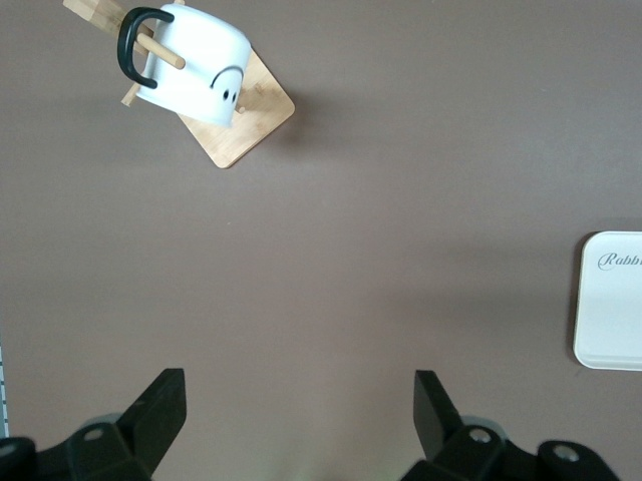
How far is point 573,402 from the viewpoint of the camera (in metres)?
0.63

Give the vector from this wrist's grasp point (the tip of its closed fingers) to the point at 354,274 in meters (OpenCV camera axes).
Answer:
(0.060, -0.014, 0.479)

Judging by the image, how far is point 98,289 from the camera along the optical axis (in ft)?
2.27

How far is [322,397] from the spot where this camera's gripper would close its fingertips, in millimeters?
551

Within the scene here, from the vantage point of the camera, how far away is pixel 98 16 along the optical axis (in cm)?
30.6

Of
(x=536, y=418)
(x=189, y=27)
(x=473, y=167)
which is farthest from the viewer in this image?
(x=536, y=418)

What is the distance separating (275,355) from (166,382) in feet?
1.83

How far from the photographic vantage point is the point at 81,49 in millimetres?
643

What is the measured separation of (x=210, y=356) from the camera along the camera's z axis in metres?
0.69

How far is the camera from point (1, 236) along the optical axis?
0.70m

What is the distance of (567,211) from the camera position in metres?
0.60

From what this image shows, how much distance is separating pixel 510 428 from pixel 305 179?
1.769 feet

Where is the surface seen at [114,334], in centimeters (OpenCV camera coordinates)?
(-38.0, 16.3, 70.1)

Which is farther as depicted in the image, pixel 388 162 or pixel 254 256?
pixel 254 256

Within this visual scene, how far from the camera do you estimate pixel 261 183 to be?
640mm

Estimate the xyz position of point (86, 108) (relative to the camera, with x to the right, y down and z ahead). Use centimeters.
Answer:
(-40.4, -23.1, 65.5)

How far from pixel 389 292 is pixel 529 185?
0.895 ft

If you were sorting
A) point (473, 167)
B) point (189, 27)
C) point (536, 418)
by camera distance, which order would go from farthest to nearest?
point (536, 418) > point (473, 167) > point (189, 27)

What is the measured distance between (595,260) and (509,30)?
374 mm

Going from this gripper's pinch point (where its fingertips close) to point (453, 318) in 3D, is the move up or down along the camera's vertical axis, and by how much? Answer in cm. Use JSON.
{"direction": "down", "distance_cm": 5.8}

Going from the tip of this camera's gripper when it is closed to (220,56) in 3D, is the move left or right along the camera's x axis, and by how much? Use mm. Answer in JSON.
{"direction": "left", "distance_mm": 83}

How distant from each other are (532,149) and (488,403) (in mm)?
418

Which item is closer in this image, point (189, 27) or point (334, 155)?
point (189, 27)

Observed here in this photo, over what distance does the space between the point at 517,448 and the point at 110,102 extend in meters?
0.74

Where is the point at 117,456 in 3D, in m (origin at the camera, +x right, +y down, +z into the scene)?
(-0.051, 0.053, 0.095)

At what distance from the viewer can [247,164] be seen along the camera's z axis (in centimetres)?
63.9

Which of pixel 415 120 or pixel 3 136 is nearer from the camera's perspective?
pixel 415 120
